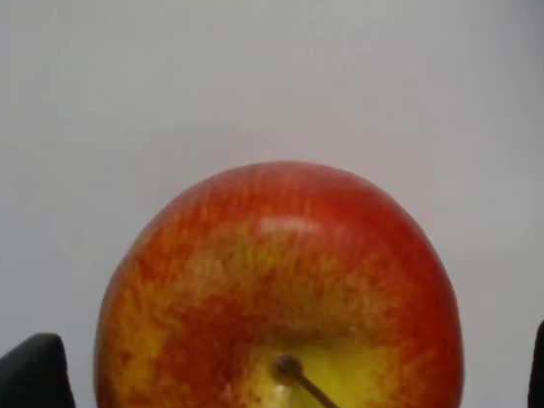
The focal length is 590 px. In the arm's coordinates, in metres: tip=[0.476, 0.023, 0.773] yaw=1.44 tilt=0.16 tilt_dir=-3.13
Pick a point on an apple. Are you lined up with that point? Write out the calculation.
Apple: pixel (277, 279)
Where the gripper would land: (312, 337)
Offset right in the image ≈ -0.006 m
Offset up in the image ≈ 0.016 m
Image right, in the arm's axes = (cos(yaw), sin(yaw)) = (cos(1.44), sin(1.44)) = (0.130, 0.991)
Image up, in the arm's axes = (-sin(yaw), cos(yaw)) = (-0.991, 0.130)
Move = offset right * image right + offset up * image up = -0.006 * (0.130, 0.991) + 0.016 * (-0.991, 0.130) = (-0.017, -0.004) m
Goal = tip + move = (0.476, 0.023) + (-0.017, -0.004) = (0.459, 0.019) m
Length of the move = sqrt((-0.017)^2 + (-0.004)^2) = 0.017 m
Lined up (within 0.02 m)? 0.017 < 0.02, so yes
